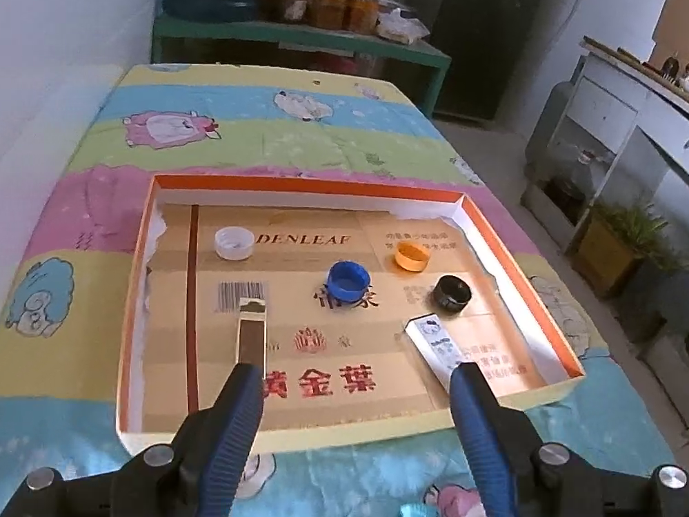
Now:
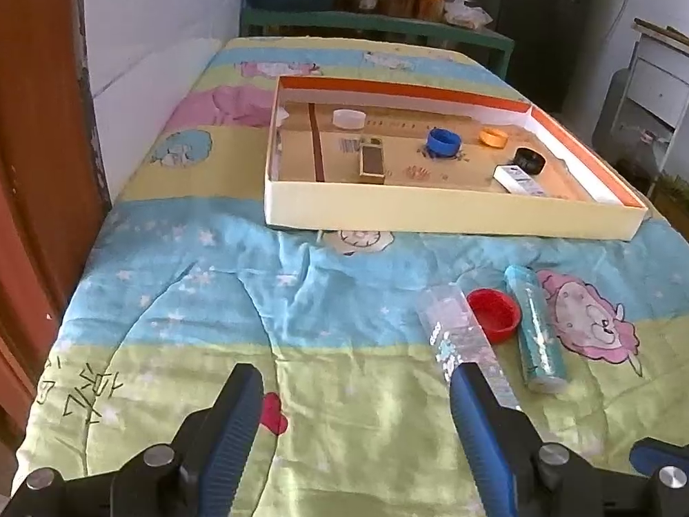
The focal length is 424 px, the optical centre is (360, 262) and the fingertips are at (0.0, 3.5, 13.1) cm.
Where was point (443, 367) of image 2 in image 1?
out of view
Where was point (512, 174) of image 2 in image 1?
[428, 334]
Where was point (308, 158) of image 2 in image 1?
[179, 330]
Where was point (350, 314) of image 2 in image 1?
out of view
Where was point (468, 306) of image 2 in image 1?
out of view
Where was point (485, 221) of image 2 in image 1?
[386, 429]
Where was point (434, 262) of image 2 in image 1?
[321, 504]
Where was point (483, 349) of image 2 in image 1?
out of view
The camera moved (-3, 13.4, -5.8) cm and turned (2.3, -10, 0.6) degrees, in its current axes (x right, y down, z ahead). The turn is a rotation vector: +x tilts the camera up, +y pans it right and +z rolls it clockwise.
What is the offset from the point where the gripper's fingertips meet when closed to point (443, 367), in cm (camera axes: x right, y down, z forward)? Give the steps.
Match in image 1: out of view, so can't triangulate
Depth by eye ≈ 19.1 cm
Right of the camera ≈ 3.9 cm
Down from the camera ≈ 4.9 cm
From the fingertips = (right, down, depth) - fingertips = (3.9, 4.9, 19.1) - (0.0, 3.5, 13.1) = (3.9, 1.4, 6.0) cm
Would closing now pinch that exact spot? no
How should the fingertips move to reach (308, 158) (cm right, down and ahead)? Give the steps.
Match in image 1: (179, 330)
Lens distortion: large, but it mostly cancels out here
Without the rotation = (179, 330) rotated by (-2.3, 10, -0.6) degrees = (261, 345)
Shift in y = 345 - 158 = 187 px
Pixels from centre = 345 - 262 = 83 px
Depth = (focal length · move down - pixels from centre · move ahead) / shift = (424 · 13.4 - 83 · (-5.8)) / 187 = (5681.6 - (-481.4)) / 187 = 6163 / 187 = 33.0 cm
Right of the camera ≈ -4.1 cm
Down from the camera ≈ -8.3 cm
From the fingertips = (right, down, depth) - fingertips = (-4.1, -8.3, 33.0) - (0.0, 3.5, 13.1) = (-4.1, -11.8, 19.9) cm
Would closing now pinch that exact spot? no
